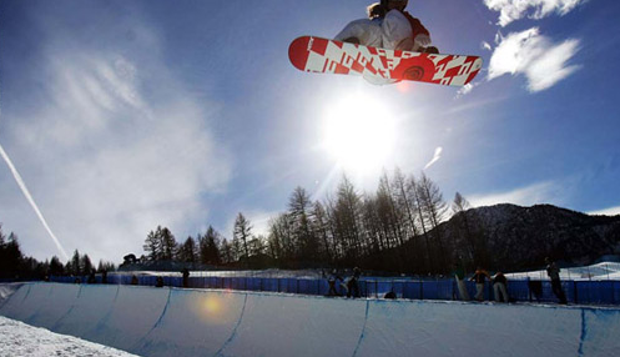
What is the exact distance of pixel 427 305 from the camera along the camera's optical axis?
7.20 meters

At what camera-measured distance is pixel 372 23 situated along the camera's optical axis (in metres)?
6.55

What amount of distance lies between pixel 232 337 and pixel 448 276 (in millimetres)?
31008

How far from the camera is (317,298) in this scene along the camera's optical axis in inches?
346

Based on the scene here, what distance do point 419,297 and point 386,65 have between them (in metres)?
10.7

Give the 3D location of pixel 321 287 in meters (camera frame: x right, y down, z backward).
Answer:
(0.52, 4.98, -18.16)

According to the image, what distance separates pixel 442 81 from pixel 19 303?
2651 cm

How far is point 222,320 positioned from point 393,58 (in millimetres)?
7911

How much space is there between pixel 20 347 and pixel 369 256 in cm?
4759

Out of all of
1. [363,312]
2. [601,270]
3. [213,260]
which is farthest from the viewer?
[213,260]

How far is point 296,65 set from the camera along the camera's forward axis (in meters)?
7.22

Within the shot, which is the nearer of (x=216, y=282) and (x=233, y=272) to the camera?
(x=216, y=282)

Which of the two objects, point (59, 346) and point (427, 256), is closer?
point (59, 346)

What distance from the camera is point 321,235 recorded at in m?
51.7

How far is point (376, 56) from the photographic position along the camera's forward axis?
22.3 ft

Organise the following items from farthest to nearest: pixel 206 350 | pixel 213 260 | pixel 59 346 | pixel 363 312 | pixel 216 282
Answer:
pixel 213 260
pixel 216 282
pixel 206 350
pixel 363 312
pixel 59 346

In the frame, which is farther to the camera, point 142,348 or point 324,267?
point 324,267

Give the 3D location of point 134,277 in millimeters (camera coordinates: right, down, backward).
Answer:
(-11830, 6631, -26611)

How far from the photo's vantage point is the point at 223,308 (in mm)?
10801

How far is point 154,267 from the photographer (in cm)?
6276

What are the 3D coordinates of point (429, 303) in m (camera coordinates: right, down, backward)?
(2.18, 2.27, -7.21)

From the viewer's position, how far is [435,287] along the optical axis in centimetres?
1468

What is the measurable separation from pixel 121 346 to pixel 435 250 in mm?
39172
